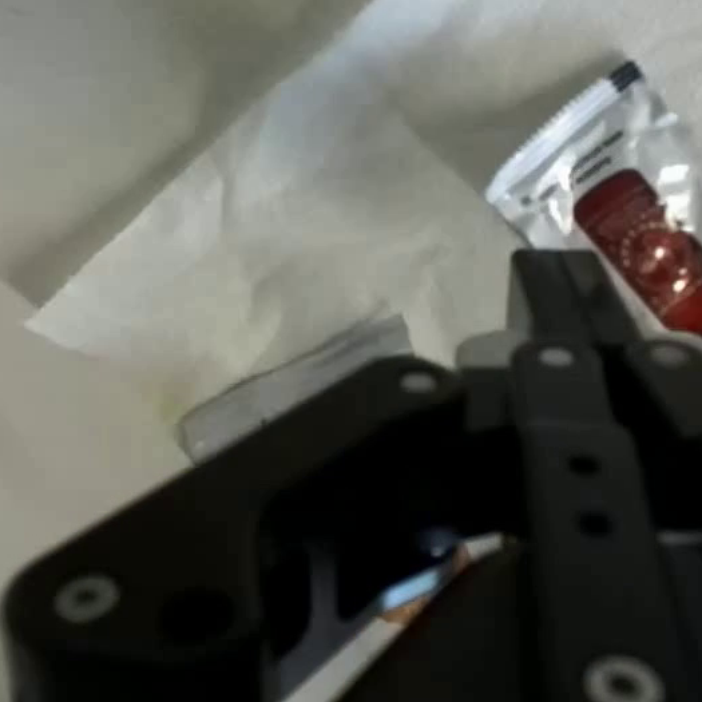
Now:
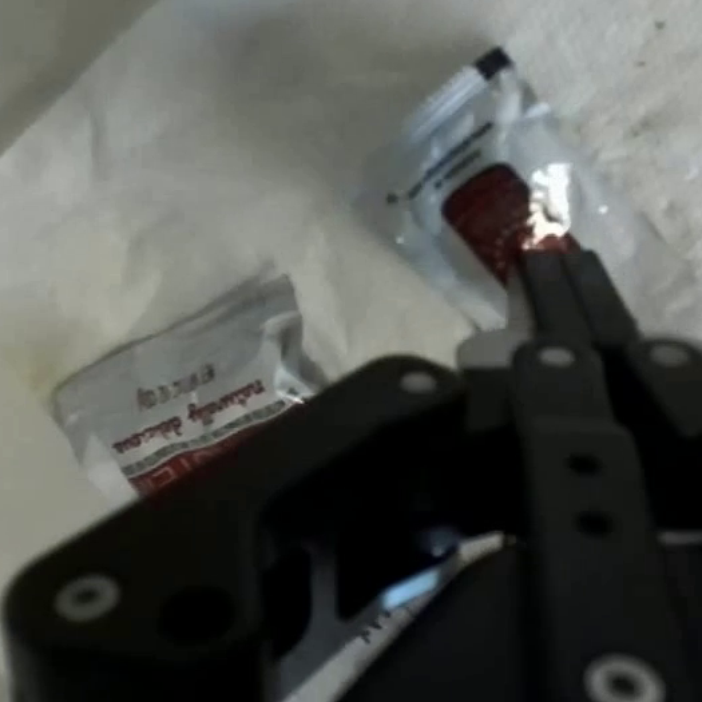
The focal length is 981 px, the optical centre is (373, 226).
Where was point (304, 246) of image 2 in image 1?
[415, 289]
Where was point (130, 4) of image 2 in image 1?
[258, 76]
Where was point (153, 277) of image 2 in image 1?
[276, 318]
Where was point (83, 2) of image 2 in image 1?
[216, 74]
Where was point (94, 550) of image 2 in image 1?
on the gripper
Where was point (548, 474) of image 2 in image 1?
on the gripper
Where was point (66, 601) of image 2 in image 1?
on the gripper
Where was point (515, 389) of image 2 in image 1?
on the gripper
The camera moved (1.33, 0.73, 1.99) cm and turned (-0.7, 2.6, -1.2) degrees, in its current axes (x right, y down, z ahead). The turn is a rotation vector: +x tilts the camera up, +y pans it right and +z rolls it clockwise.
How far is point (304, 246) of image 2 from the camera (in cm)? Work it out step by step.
Match in image 1: (415, 289)
Lens distortion: small
Without the rotation = (415, 289) rotated by (0.7, -2.6, 1.2) degrees = (369, 277)
Disparity in x = 369 - 304 = 65 px
Pixels from centre = 369 - 373 = -4 px
Depth = (focal length * move right - pixels from centre * move ahead) / disparity = (981 * 1.33 - (-4) * 1.99) / 65 = (1304.73 - (-7.96)) / 65 = 1312.69 / 65 = 20.2 cm
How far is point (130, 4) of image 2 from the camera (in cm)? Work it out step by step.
Match in image 1: (258, 76)
Lens distortion: small
Without the rotation = (258, 76) rotated by (0.7, -2.6, 1.2) degrees = (216, 60)
Disparity in x = 216 - 130 = 86 px
Pixels from centre = 216 - 373 = -157 px
Depth = (focal length * move right - pixels from centre * move ahead) / disparity = (981 * 1.33 - (-157) * 1.99) / 86 = (1304.73 - (-312.43)) / 86 = 1617.16 / 86 = 18.8 cm
